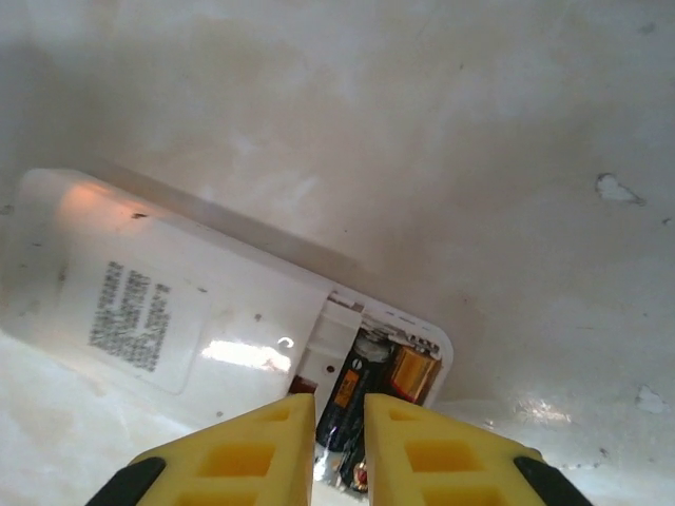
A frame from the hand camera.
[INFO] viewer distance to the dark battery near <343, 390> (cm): 11
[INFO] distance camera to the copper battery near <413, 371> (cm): 10
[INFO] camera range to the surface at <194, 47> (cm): 12
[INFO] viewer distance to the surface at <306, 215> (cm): 12
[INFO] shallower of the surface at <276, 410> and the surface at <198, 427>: surface at <276, 410>
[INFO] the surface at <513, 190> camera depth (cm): 10
